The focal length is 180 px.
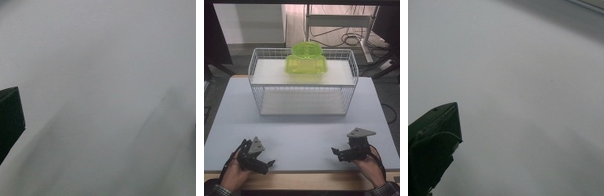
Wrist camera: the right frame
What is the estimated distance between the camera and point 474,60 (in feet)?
0.611

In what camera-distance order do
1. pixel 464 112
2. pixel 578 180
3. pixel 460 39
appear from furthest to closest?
pixel 460 39 → pixel 464 112 → pixel 578 180

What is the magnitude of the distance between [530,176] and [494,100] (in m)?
0.069

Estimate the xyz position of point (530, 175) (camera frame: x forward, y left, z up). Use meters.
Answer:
(0.122, -0.017, -0.054)

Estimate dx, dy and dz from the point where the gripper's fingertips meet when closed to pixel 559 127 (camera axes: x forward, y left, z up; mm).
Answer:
(25, -17, -17)

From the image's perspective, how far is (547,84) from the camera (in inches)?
6.16

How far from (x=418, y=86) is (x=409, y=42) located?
0.228 feet

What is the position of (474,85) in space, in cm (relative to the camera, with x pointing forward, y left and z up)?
(17.0, 2.8, 1.2)

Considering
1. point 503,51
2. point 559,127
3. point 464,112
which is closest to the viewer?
point 559,127

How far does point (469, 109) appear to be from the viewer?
0.520 ft

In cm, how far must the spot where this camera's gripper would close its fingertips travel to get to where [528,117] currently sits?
3.6

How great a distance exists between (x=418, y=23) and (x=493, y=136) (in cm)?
18.2

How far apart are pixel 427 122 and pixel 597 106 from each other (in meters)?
0.123

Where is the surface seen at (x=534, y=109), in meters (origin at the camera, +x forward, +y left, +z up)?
(0.147, -0.024, -0.009)

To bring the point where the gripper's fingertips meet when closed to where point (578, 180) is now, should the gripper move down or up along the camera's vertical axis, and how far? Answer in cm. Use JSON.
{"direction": "down", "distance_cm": 4.9}

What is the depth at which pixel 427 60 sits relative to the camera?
7.84 inches

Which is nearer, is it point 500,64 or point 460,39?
point 500,64

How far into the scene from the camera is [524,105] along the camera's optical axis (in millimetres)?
150

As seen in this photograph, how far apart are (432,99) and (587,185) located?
0.479 ft

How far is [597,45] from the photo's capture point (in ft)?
0.551

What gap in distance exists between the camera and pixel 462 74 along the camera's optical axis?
0.590 feet

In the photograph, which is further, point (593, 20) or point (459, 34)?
point (459, 34)

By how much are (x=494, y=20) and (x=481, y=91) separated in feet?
0.328

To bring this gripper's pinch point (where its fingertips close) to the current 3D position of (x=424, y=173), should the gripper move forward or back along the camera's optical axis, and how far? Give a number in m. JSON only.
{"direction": "back", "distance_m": 0.044}

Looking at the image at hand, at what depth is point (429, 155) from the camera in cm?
6.9

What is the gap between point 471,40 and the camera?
20.3cm
